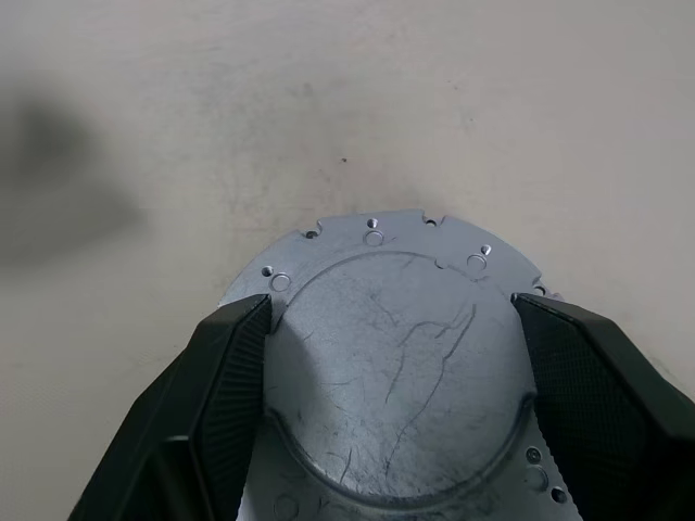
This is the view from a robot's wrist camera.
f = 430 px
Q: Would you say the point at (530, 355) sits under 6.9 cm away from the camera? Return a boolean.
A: False
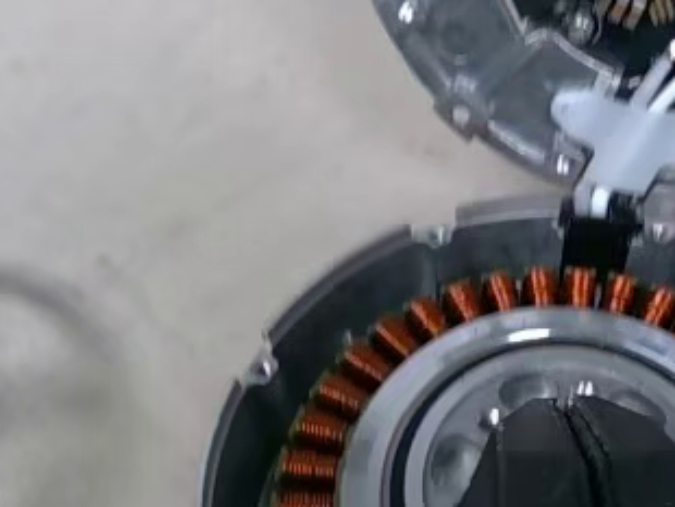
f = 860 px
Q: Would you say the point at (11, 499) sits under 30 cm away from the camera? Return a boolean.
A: True
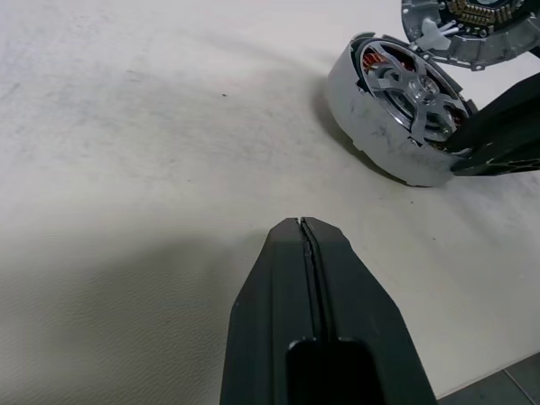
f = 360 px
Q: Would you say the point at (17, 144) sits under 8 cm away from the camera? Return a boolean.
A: False
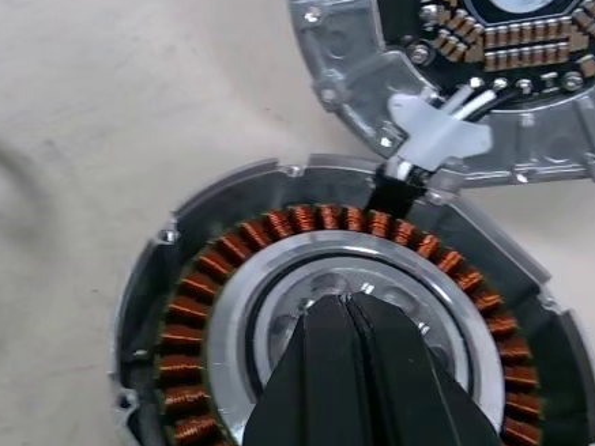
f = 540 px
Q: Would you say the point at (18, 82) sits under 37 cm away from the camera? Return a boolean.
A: True
